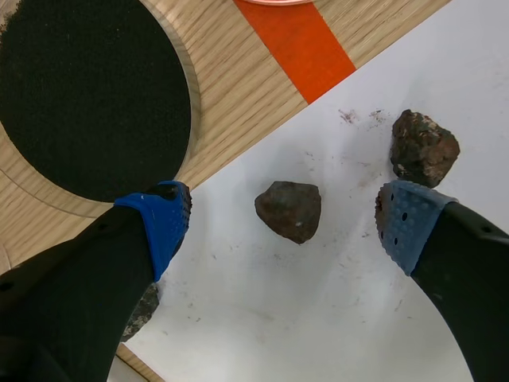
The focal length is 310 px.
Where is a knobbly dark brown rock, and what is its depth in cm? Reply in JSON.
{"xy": [289, 207], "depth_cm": 11.3}
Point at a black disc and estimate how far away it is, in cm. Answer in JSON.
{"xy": [96, 105], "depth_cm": 12.0}
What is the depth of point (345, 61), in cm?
10.6
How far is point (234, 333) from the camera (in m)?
0.160
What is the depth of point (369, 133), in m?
0.115
